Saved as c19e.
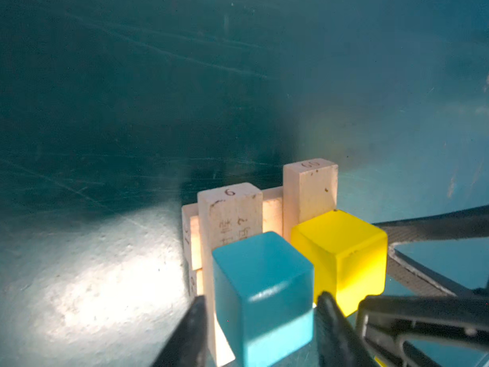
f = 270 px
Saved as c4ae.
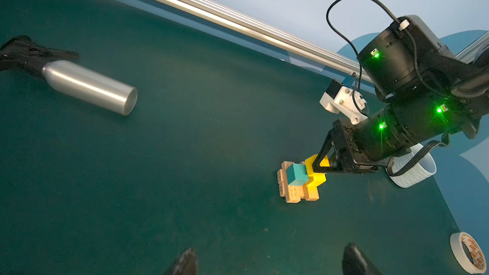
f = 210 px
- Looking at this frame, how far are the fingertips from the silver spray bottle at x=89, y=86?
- Roughly 35.8 cm.
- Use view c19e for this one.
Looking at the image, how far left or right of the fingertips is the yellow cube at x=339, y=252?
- 3.2 cm right.
